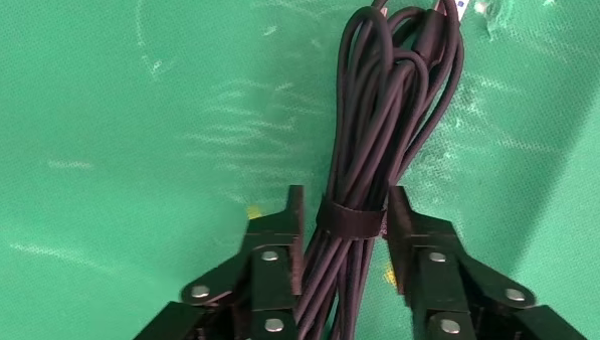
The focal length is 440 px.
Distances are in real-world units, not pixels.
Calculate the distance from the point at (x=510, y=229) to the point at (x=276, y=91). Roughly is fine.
11 centimeters
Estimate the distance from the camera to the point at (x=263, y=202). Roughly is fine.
19 centimeters
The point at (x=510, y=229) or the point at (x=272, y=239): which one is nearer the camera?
the point at (x=272, y=239)
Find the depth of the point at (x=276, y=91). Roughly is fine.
18 centimeters
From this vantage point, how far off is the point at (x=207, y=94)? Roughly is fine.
18 centimeters
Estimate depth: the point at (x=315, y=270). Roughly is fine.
16 centimeters
